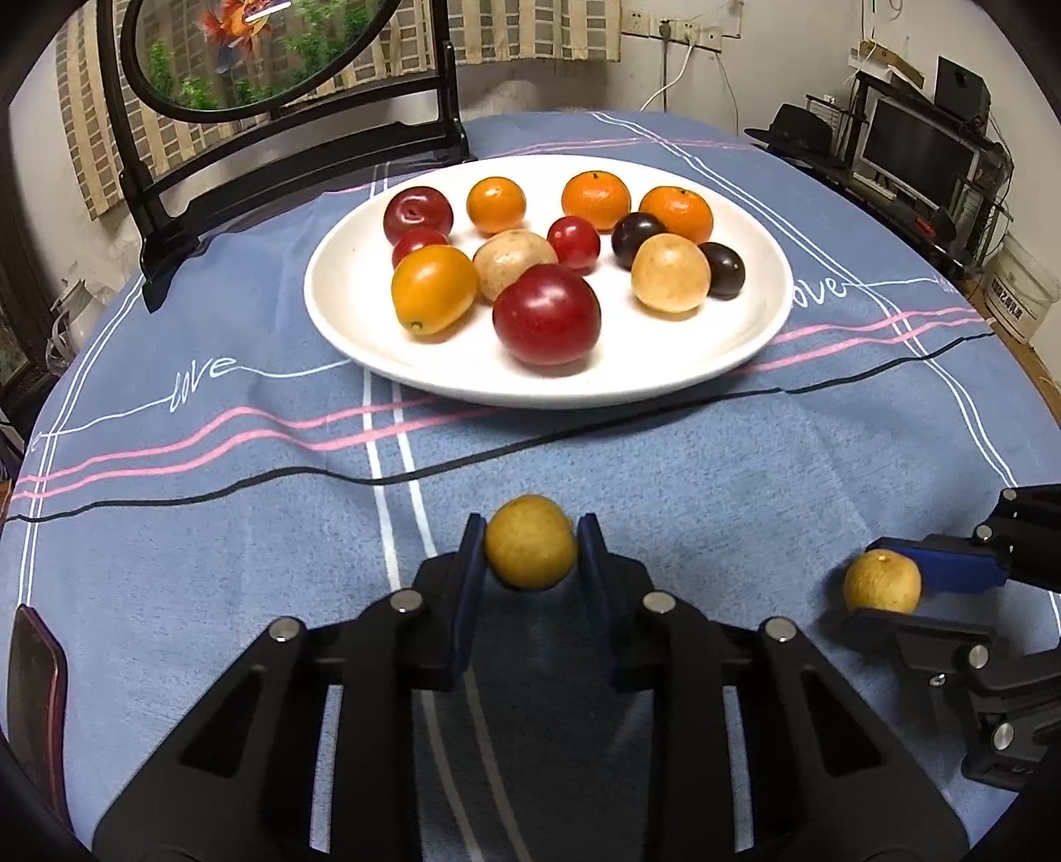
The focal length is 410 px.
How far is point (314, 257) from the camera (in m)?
0.182
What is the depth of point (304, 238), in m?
0.266
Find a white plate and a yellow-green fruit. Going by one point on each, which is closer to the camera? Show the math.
White plate: at (642, 354), depth ≈ 16.7 cm
Yellow-green fruit: at (532, 552), depth ≈ 10.5 cm
Comparison: 10.5 < 16.7
Closer: yellow-green fruit
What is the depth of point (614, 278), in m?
0.204
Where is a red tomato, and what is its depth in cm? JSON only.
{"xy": [572, 237], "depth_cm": 18.9}
